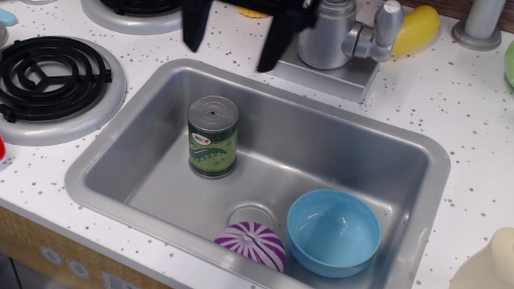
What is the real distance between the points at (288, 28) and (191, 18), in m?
0.064
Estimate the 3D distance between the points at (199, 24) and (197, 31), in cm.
0.5
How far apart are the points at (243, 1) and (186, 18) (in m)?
0.039
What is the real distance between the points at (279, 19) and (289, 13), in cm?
0.8
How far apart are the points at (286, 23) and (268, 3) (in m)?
0.018
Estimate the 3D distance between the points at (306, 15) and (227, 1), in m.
0.052
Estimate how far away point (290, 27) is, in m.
0.391
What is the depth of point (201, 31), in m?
0.431
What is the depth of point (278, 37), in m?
0.398
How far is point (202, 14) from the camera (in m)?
0.409
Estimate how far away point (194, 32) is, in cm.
41.2
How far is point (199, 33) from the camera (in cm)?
42.3
